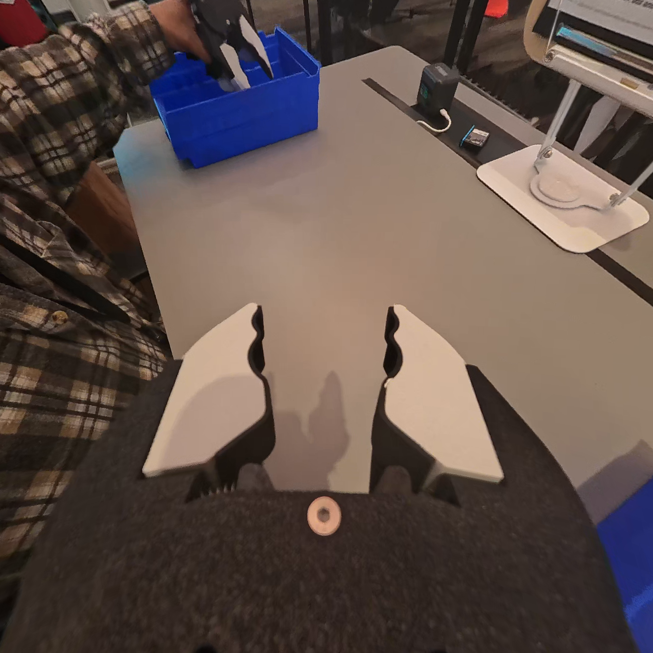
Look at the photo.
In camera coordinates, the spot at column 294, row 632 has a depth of 1.5 in.
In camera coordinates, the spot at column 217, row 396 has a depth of 3.0 in.
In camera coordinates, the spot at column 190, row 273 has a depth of 16.4 in.
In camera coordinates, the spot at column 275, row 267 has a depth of 16.3 in.
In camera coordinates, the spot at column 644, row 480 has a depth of 10.7 in.
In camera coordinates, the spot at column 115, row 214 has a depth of 29.8 in.
